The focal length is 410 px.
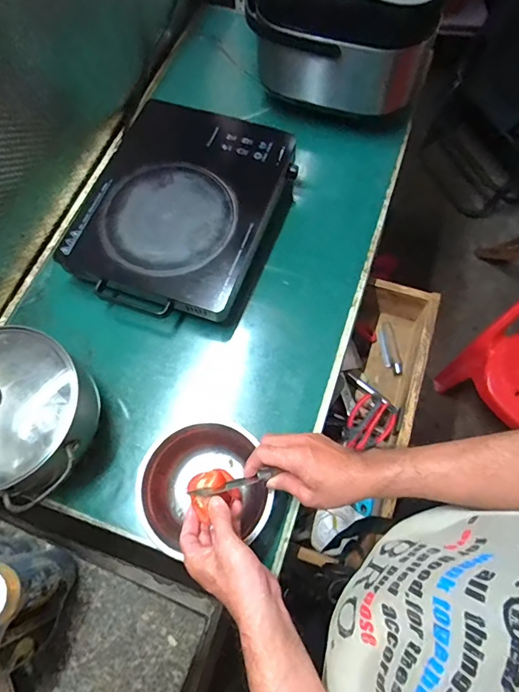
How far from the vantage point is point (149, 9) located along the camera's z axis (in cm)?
91.5

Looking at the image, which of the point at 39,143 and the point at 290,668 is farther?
the point at 39,143

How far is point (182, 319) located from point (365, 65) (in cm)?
58.2

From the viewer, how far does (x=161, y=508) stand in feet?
1.863

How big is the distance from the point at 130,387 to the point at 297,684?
45.5 centimetres

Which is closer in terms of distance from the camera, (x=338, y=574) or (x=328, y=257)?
(x=338, y=574)

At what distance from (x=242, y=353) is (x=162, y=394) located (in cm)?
21.4

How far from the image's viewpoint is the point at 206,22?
3.636 ft

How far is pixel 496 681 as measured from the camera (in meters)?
0.237

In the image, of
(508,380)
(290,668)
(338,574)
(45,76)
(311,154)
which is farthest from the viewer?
(508,380)

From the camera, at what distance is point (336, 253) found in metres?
0.802

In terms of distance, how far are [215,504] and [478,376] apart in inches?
43.93

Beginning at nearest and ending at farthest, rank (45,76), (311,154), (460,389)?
(45,76), (311,154), (460,389)

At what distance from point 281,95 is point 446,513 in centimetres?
85.0

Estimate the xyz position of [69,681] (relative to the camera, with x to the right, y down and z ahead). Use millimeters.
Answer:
(-252, 445, 546)

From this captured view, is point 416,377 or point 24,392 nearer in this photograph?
point 24,392

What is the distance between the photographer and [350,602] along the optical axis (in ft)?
1.297

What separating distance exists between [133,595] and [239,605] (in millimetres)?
257

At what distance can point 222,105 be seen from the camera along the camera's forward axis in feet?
3.276

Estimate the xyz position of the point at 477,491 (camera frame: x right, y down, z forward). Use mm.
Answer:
(217, 145, 410)

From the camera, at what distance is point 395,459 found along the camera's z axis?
443 mm

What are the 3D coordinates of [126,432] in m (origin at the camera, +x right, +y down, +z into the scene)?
(-0.206, 0.135, 0.644)

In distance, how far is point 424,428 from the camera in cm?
152.1
